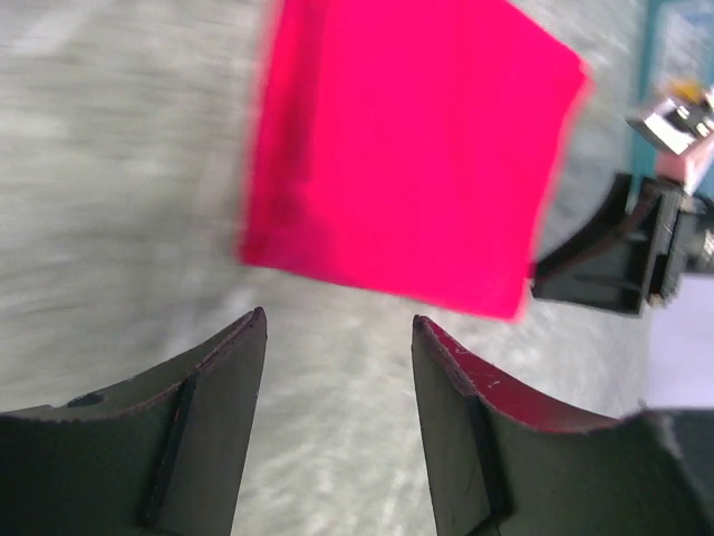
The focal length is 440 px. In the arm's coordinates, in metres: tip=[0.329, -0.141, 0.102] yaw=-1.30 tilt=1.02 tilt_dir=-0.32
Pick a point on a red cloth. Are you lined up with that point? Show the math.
Red cloth: pixel (409, 139)
Spot straight below the gripper: (223, 292)
Offset right in the image ≈ 0.118 m
Offset up in the image ≈ 0.089 m
Image right, in the arm's axes = (cos(yaw), sin(yaw)) = (cos(-1.30), sin(-1.30)) = (0.267, -0.964)
Image up, in the arm's axes = (-sin(yaw), cos(yaw)) = (0.964, 0.267)
Move = offset right × image right + offset up × image up = 0.118 × (0.267, -0.964) + 0.089 × (0.964, 0.267) = (0.117, -0.090) m
Goal = tip + move = (0.329, -0.141) + (0.117, -0.090) = (0.446, -0.231) m
Length of the move = √(0.117² + (-0.090)²) = 0.148 m
Lined up (within 0.02 m)? 0.148 ≥ 0.02, so no
